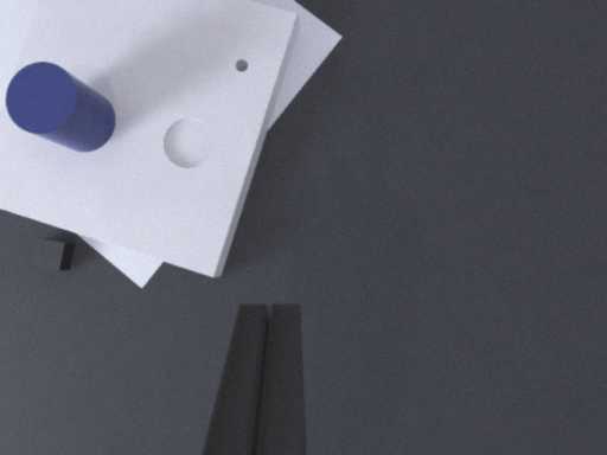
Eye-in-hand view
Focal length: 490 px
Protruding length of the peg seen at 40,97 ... 2.3 in
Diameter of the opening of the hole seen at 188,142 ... 1.5 in
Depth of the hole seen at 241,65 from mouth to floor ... 0.6 in
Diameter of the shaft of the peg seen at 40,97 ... 1.9 in
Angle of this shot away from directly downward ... 5°
